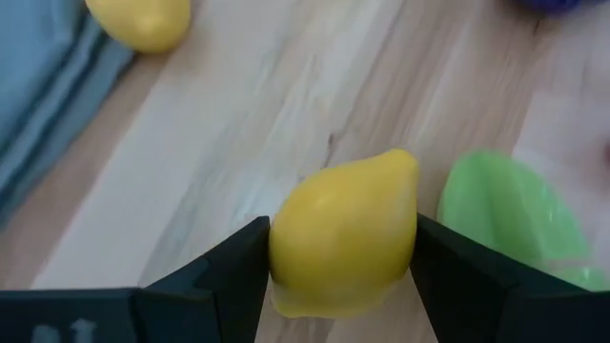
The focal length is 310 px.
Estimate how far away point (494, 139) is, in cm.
14.5
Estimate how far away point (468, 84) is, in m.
0.151
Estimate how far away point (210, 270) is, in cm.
6.6
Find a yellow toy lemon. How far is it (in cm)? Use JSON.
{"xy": [341, 236], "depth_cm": 8.1}
